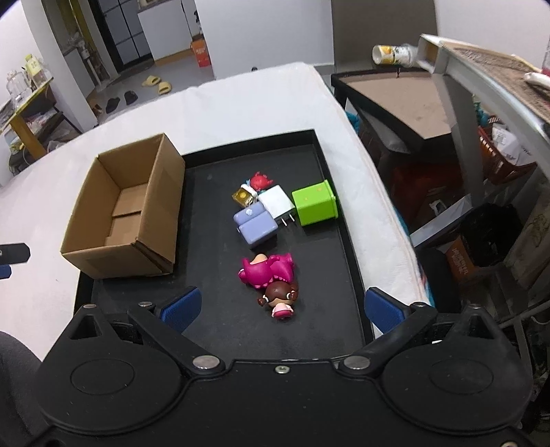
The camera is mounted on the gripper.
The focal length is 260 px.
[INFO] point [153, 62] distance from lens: 213 cm.
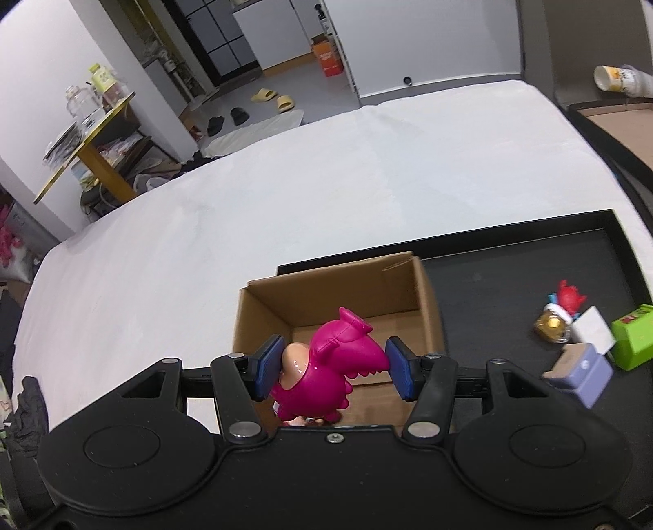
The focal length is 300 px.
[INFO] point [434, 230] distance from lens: 33 cm.
